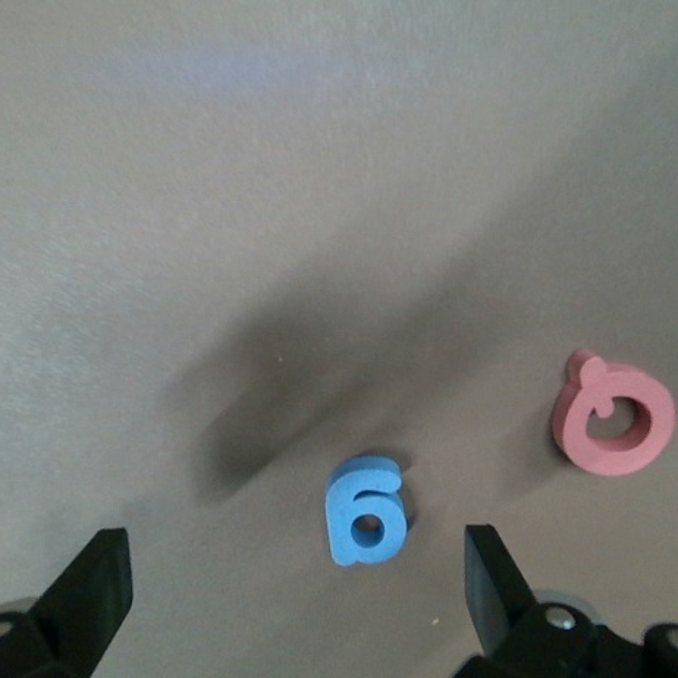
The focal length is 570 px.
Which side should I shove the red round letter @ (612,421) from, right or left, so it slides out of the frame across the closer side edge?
Left

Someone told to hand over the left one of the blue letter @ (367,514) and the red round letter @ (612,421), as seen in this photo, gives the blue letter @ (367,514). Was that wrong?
No

